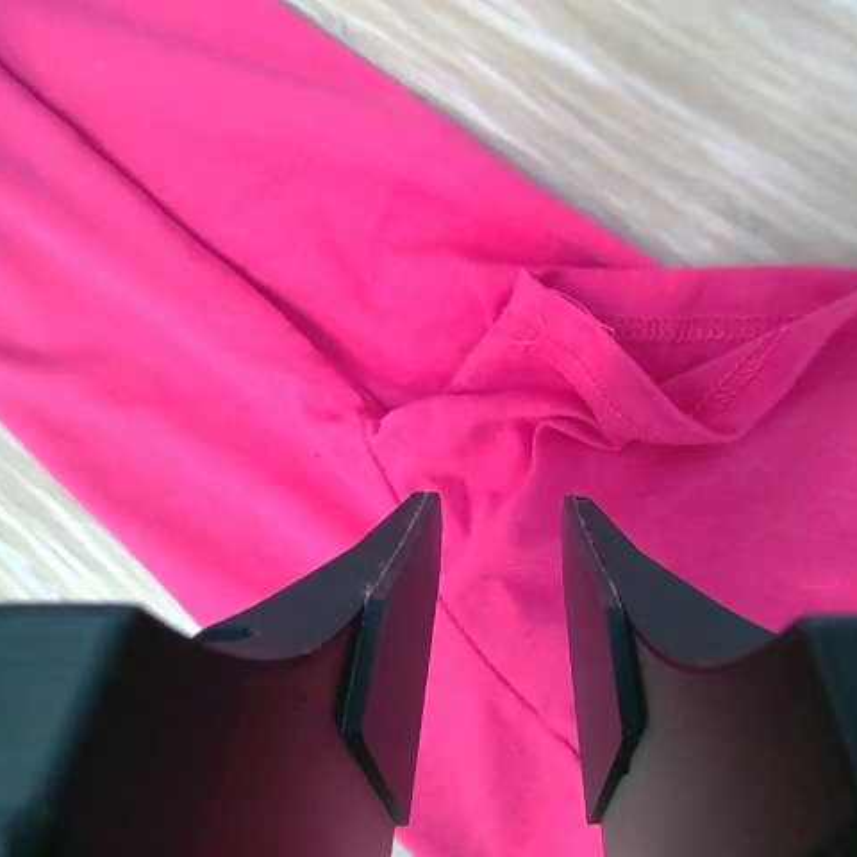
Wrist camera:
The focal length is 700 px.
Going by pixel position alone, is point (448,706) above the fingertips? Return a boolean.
False.

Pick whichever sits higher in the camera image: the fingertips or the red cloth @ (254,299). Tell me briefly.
In the camera image, the red cloth @ (254,299) appears higher than the fingertips.

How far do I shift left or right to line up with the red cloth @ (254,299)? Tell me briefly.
The left/right gap between the gripper fingers and the red cloth @ (254,299) measures 8.5 centimetres left.

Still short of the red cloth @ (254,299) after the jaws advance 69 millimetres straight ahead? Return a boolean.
True

